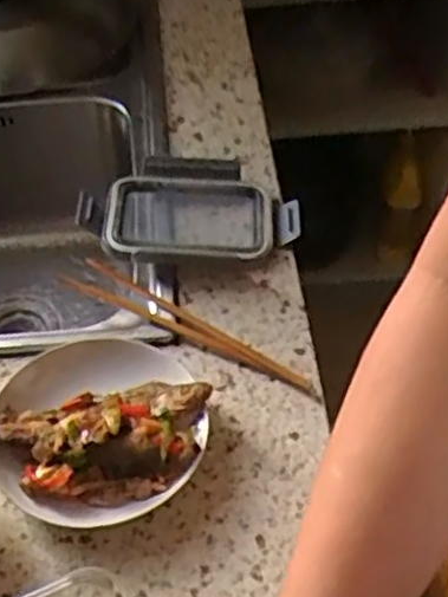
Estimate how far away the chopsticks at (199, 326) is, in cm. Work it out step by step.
Edges: (66, 278), (317, 393)
Physical size ≈ 23.7 cm
Apparent size = √((317 - 66)² + (393 - 278)²) = 276 px
Focal length ≈ 790 px
Distance = focal length × physical size / apparent size = 790 × 23.7 / 276 = 67.8 cm
